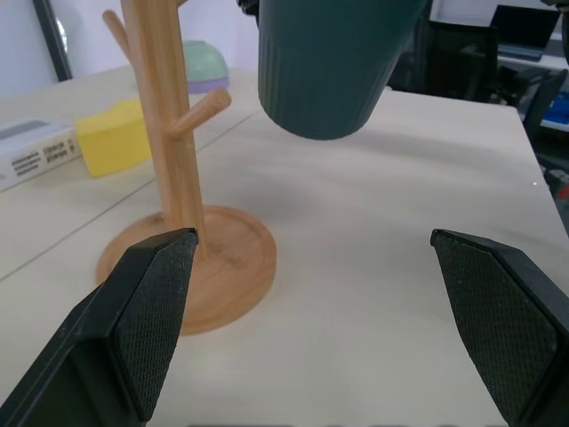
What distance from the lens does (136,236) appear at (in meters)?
0.266

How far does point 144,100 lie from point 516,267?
0.171 metres

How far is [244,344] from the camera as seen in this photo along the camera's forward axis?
208mm

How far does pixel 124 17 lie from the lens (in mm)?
157

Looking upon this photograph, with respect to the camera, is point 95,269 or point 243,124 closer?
point 95,269

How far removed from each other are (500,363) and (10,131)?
44.7 cm

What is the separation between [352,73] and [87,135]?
278 millimetres

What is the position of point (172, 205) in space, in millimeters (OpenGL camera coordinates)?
(-68, 5, -211)

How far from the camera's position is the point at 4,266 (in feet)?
0.838

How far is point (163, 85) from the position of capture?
6.70 inches

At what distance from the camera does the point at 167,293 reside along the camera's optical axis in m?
0.079

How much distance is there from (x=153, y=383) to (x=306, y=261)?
0.203 m

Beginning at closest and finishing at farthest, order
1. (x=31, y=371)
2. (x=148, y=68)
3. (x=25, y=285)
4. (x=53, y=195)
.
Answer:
(x=31, y=371)
(x=148, y=68)
(x=25, y=285)
(x=53, y=195)

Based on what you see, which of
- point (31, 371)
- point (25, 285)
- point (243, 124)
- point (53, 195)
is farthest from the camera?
point (243, 124)

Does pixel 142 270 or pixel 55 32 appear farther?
pixel 55 32

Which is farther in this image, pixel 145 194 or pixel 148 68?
pixel 145 194

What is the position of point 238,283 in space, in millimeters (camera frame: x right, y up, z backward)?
(-31, -45, -233)

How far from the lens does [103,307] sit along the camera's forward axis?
6.2cm

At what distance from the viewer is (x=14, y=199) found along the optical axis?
0.323 meters

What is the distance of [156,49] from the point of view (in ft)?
0.531

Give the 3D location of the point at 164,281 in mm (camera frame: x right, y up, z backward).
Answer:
(-27, -15, -77)

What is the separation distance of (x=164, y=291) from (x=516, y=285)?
0.072m

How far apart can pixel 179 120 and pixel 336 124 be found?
8.6cm
